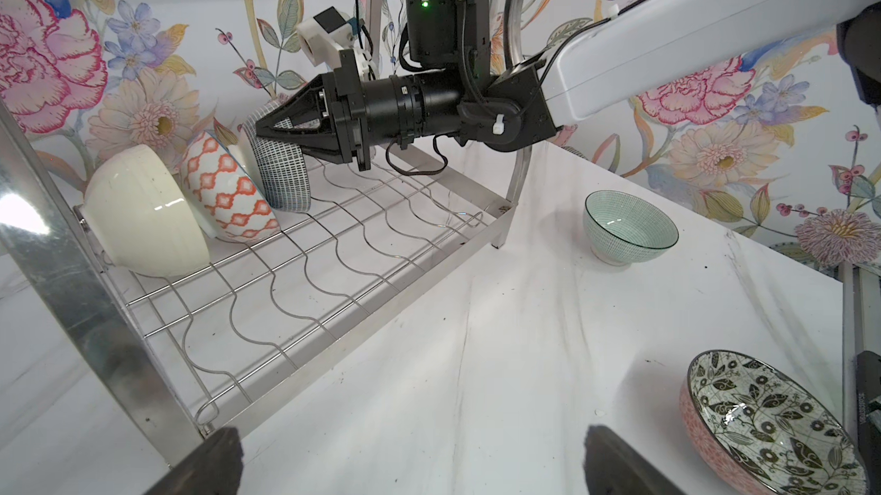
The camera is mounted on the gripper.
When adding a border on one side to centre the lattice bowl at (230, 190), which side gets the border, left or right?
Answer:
Left
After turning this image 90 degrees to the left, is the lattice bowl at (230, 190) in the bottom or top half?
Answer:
Bottom
